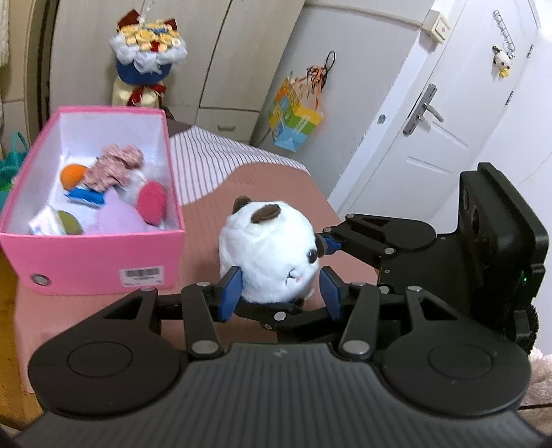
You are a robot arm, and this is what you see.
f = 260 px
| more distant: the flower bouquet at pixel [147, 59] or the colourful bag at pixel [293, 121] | colourful bag |
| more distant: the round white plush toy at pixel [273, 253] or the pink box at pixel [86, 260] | pink box |
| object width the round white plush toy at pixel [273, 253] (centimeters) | 6.5 |
